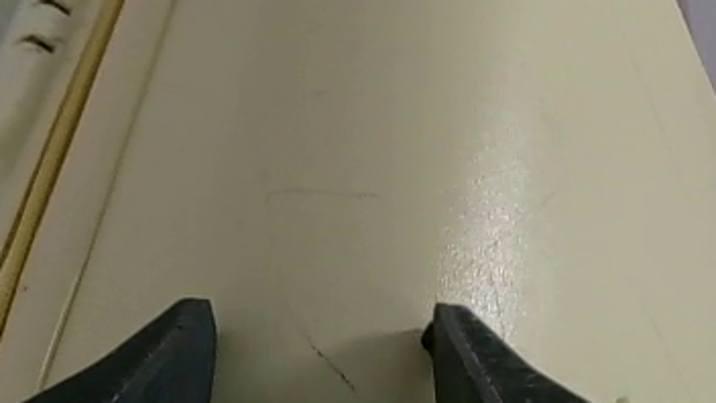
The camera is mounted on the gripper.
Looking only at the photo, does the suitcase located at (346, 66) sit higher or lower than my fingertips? higher
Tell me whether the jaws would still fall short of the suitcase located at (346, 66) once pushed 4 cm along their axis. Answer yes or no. yes
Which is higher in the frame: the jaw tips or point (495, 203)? point (495, 203)
